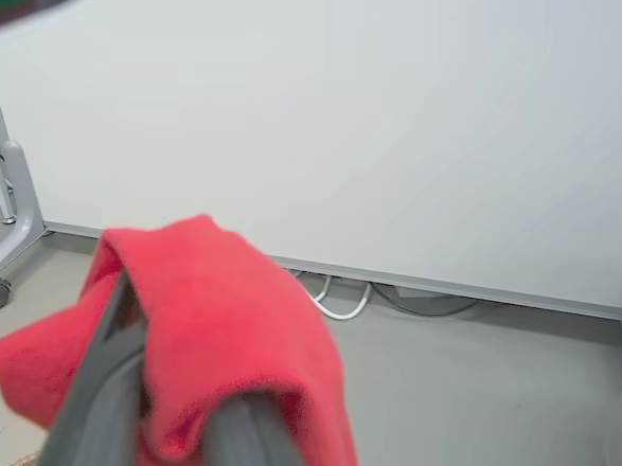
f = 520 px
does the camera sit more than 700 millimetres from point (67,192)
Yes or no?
Yes
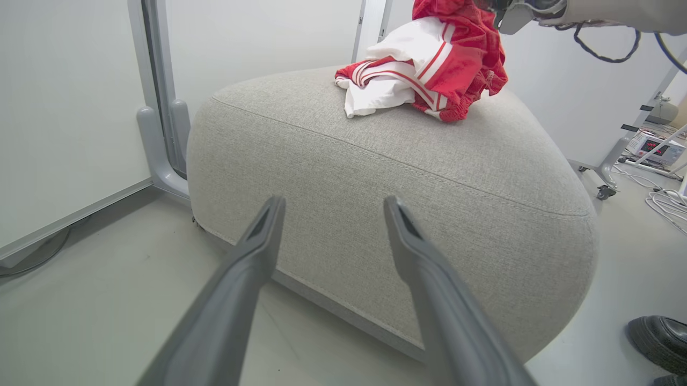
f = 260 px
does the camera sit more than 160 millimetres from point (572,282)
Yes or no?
Yes
